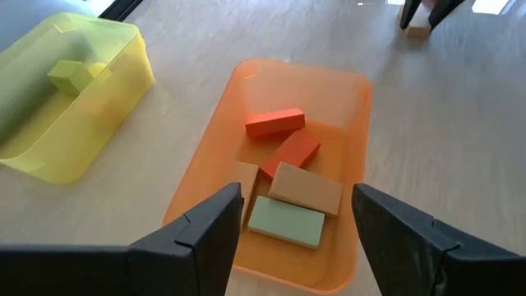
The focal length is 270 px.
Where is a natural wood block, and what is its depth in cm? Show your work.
Pixel: (306, 188)
Edges: (273, 178), (340, 200)
Span in the image = sqrt((340 - 273)^2 + (200 - 178)^2) = 71 px
Physical span: about 6.0 cm
Depth = focal length * physical span / span in the image = 270 * 6.0 / 71 = 22.8 cm
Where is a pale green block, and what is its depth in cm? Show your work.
Pixel: (285, 222)
Edges: (252, 212), (321, 231)
Span in the image = sqrt((321 - 252)^2 + (231 - 212)^2) = 72 px
Physical span: about 6.0 cm
Depth = focal length * physical span / span in the image = 270 * 6.0 / 72 = 22.5 cm
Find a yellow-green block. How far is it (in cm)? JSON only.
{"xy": [69, 76], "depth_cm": 30.7}
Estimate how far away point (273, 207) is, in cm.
22.9
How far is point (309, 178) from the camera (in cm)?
23.8
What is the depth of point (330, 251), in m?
0.223
